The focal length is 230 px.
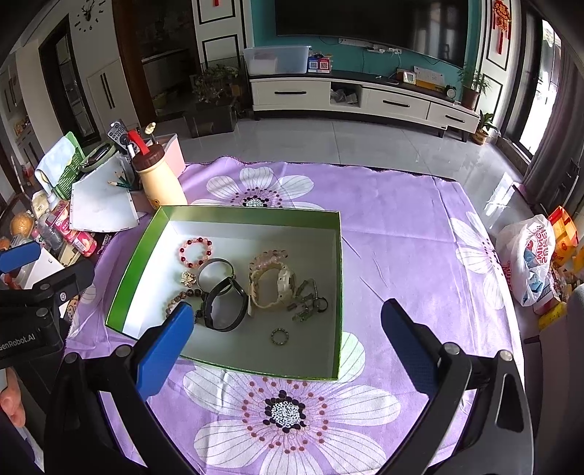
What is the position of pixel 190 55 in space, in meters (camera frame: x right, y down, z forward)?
(-1.552, -2.816, 2.374)

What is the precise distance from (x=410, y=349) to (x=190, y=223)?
34.6cm

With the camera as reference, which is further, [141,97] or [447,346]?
[141,97]

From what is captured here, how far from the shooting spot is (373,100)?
1435mm

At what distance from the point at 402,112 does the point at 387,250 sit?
1.70m

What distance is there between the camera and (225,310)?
0.934 feet

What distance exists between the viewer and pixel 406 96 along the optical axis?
134.6 centimetres

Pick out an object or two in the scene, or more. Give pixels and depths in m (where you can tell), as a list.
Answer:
- small ring [279, 336]
- green box [338, 278]
- purple cloth [402, 227]: 0.370 m

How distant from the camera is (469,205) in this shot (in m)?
0.40

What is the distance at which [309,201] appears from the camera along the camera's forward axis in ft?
1.35

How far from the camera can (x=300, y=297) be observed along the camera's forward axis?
29.3 cm

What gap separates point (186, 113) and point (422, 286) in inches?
72.55

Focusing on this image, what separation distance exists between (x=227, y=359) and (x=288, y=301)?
0.11m

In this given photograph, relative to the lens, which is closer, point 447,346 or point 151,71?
point 447,346

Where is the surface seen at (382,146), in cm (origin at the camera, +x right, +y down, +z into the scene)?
(64.3, -63.9, 141.2)

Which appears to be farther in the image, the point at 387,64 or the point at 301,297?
the point at 387,64

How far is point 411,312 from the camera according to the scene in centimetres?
27.3

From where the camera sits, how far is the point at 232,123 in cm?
152.9
